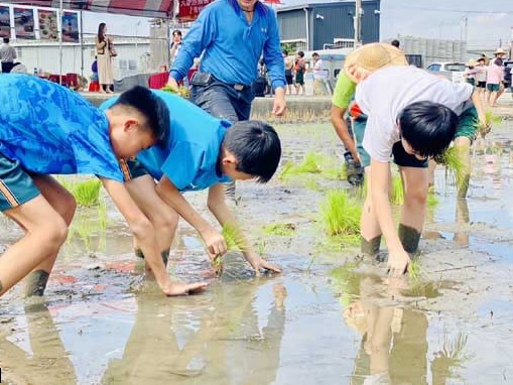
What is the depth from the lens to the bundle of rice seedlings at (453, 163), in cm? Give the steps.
Edges: (458, 144), (458, 186)
Physical size across the view ≈ 29.2 cm
Apparent size = 186 - 144 = 42 px
Focal length ≈ 800 px
Distance = focal length × physical size / apparent size = 800 × 29.2 / 42 = 556.2 cm
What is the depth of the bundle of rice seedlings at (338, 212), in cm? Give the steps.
Edges: (340, 189), (340, 235)
Physical size across the view ≈ 28.7 cm
Apparent size = 235 - 189 = 46 px
Distance = focal length × physical size / apparent size = 800 × 28.7 / 46 = 499.1 cm
